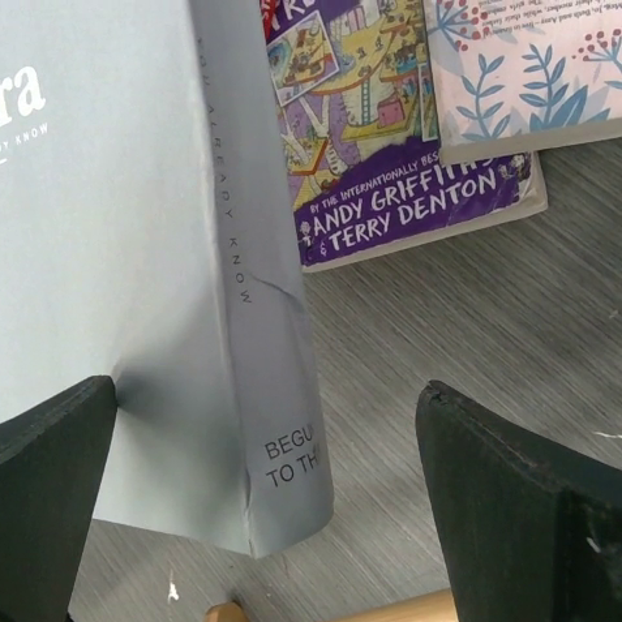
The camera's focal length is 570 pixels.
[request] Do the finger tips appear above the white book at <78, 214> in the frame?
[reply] no
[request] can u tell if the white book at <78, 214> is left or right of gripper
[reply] left
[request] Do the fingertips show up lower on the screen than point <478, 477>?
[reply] no
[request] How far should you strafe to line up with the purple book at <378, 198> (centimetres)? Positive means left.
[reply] -5.7
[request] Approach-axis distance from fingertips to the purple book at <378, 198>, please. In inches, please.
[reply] 5.9
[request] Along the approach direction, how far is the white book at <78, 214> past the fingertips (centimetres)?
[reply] 3.3
